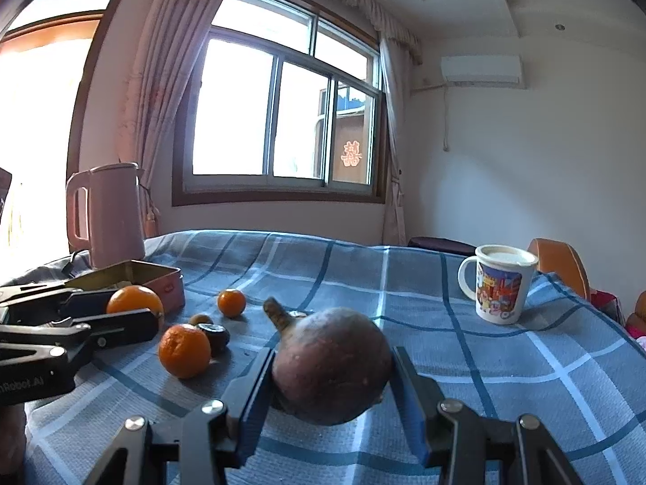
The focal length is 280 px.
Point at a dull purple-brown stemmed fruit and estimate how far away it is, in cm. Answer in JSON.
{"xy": [333, 362], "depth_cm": 9.0}
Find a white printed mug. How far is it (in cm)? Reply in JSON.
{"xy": [505, 269], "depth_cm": 30.5}
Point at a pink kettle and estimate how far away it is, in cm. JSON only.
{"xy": [115, 238], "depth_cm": 43.2}
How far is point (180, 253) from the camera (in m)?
0.52
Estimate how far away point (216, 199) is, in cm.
131.0
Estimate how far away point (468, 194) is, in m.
2.19
